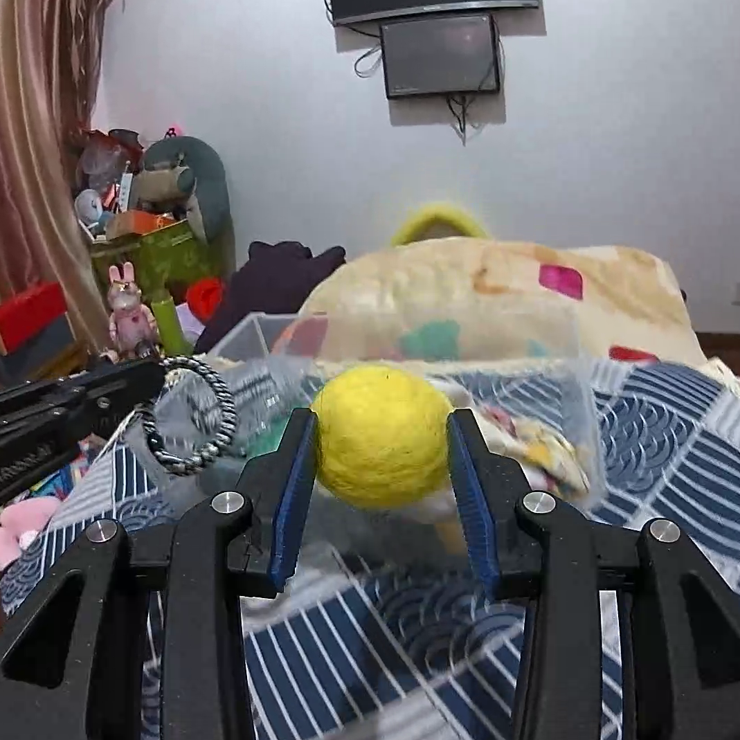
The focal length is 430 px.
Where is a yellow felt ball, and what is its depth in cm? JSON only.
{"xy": [381, 417], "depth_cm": 11.9}
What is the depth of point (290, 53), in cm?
143.1
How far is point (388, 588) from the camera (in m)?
0.19
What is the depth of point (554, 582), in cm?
5.5
